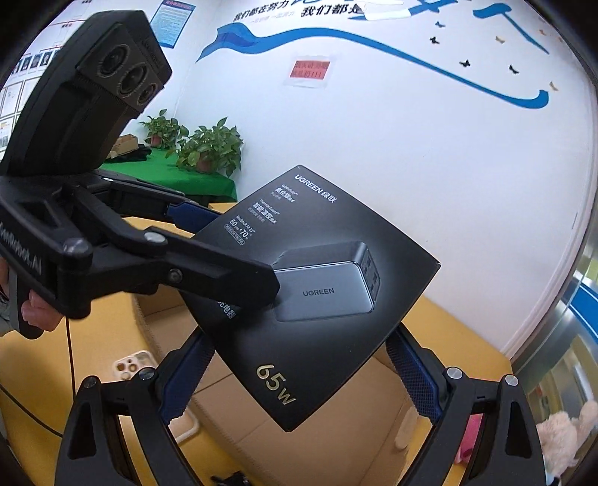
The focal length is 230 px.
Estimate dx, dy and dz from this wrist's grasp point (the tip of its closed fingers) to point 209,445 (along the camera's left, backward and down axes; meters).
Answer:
(0.115, -0.079, 0.194)

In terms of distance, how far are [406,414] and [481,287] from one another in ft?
2.035

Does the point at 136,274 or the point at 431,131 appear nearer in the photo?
the point at 136,274

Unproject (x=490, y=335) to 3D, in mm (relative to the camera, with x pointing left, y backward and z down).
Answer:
(-760, -656, 286)

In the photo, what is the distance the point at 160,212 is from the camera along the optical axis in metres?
0.129

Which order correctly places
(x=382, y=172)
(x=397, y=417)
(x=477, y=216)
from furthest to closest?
(x=382, y=172) > (x=477, y=216) > (x=397, y=417)

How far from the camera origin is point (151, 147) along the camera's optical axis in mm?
1534

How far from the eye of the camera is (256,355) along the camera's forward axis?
89 mm

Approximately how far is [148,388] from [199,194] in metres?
1.283

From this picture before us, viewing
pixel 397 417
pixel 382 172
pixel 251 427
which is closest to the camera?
pixel 251 427

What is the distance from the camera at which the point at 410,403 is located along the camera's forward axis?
348 millimetres

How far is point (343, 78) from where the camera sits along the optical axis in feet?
2.551

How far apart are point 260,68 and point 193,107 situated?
2.592 ft

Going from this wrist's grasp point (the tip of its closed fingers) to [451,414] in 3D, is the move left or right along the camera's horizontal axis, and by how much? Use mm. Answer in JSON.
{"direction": "right", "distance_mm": 48}

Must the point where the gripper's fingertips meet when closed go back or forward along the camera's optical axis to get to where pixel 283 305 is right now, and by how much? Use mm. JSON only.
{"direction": "back", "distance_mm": 34}

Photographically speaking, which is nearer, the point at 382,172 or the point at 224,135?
the point at 382,172

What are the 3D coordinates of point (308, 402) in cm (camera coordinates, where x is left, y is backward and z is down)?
(-0.3, -8.0, 5.5)

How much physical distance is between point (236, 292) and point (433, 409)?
8.7 centimetres

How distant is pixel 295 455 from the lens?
0.228 m

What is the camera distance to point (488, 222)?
61.0cm

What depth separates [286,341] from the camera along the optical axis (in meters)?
0.090

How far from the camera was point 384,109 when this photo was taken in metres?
0.729

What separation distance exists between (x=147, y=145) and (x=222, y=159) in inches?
43.76

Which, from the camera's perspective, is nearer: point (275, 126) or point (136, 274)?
point (136, 274)

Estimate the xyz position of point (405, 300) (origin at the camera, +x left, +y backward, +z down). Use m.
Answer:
(-0.046, -0.093, 0.016)

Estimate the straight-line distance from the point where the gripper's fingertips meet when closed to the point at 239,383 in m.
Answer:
0.241

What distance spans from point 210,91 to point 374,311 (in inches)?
74.80
